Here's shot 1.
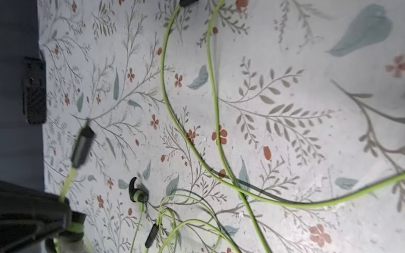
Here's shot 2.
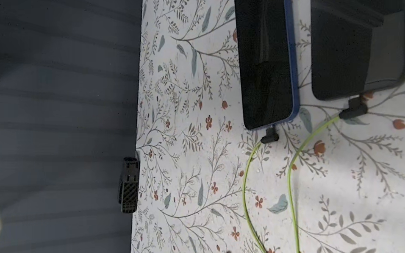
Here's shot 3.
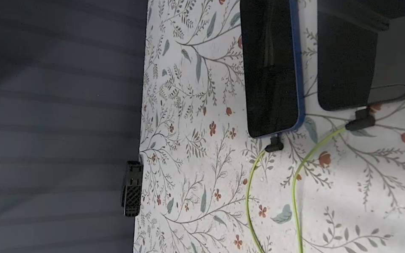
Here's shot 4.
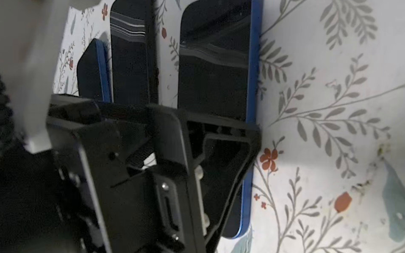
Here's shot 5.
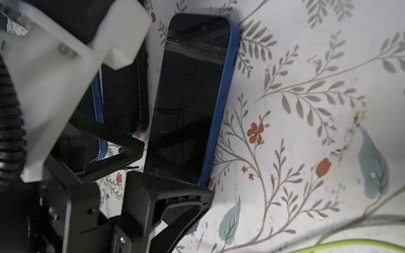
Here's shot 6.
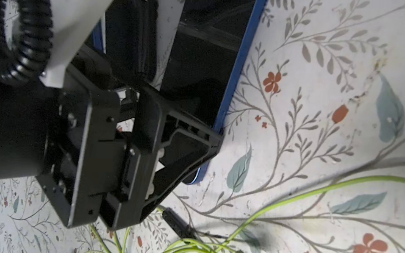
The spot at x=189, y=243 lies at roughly 0.213 m from the camera.
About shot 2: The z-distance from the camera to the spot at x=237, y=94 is 0.321 m.
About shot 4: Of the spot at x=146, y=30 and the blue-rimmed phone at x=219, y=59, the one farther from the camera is the spot at x=146, y=30.
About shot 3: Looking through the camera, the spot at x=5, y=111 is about 0.563 m away.
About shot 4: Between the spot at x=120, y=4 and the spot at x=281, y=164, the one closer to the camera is the spot at x=281, y=164.
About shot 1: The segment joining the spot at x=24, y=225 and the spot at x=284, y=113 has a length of 0.154 m.
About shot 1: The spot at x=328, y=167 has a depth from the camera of 0.164 m.
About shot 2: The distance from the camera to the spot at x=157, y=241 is 0.490 m.
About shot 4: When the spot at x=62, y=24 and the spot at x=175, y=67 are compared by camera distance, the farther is the spot at x=175, y=67.
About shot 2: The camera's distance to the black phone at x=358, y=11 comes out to 0.196 m.
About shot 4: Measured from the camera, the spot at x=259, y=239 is 0.161 m away.
